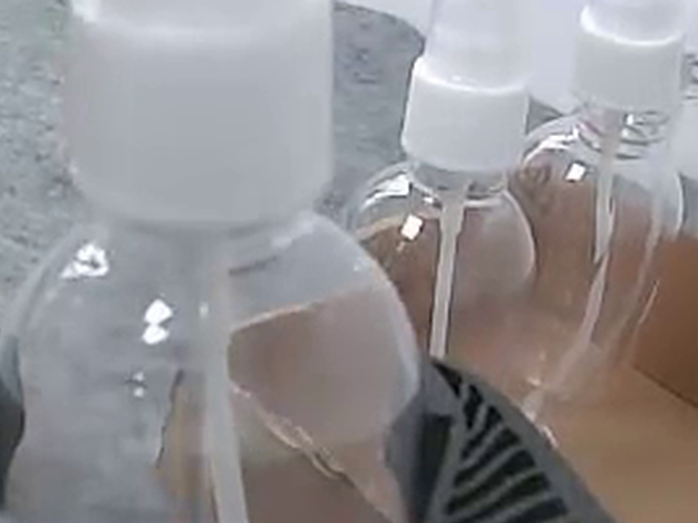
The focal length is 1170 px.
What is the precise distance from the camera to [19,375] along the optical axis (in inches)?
4.61

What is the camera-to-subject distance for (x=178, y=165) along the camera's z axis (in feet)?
0.311

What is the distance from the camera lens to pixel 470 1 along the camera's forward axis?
211 millimetres

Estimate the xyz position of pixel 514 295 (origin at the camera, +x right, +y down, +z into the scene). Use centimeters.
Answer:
(3.3, 0.7, 24.4)

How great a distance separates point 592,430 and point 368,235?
131 mm

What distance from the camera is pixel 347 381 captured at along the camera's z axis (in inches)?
4.58

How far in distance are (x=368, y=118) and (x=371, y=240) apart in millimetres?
235

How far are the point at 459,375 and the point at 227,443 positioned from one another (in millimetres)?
28

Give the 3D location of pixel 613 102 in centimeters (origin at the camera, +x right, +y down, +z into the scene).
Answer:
(5.7, -3.4, 25.8)

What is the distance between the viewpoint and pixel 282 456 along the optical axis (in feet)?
0.380

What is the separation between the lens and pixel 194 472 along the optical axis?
0.115 m

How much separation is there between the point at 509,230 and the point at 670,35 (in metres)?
0.057

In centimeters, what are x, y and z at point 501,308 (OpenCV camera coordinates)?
(3.1, 0.9, 24.5)

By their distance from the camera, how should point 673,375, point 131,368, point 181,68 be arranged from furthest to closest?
point 673,375, point 131,368, point 181,68

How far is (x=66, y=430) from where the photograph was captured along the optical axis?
4.53 inches

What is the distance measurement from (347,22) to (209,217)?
1.498ft

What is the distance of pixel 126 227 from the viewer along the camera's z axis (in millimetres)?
101

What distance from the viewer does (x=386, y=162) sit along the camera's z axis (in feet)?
1.468

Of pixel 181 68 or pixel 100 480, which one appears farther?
pixel 100 480

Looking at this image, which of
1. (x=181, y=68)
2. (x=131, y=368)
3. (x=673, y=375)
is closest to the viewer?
(x=181, y=68)

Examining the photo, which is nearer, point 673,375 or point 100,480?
point 100,480
